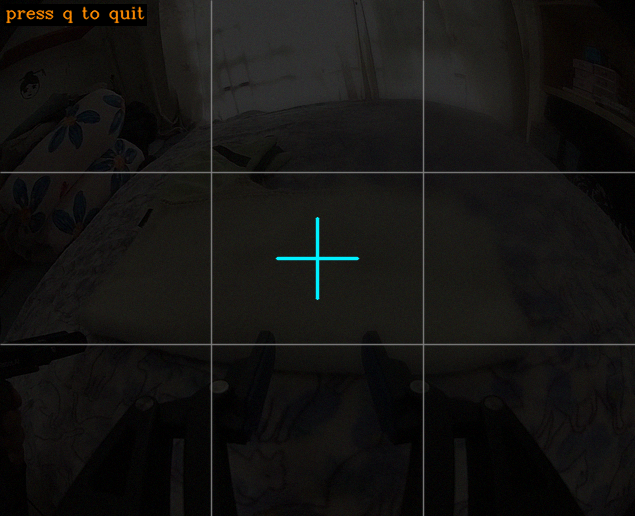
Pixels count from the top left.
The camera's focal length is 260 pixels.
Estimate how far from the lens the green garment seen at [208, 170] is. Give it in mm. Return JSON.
{"answer_mm": 537}
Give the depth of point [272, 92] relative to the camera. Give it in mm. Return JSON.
{"answer_mm": 1163}
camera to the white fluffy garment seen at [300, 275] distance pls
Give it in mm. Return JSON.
{"answer_mm": 264}
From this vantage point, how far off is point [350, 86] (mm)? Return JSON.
{"answer_mm": 1083}
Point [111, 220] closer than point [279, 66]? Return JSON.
{"answer": true}
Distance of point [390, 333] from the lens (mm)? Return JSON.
{"answer_mm": 214}
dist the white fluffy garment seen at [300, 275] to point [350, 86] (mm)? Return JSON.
{"answer_mm": 1216}
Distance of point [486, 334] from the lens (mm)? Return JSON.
{"answer_mm": 197}
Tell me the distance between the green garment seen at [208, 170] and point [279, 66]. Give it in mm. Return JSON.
{"answer_mm": 936}
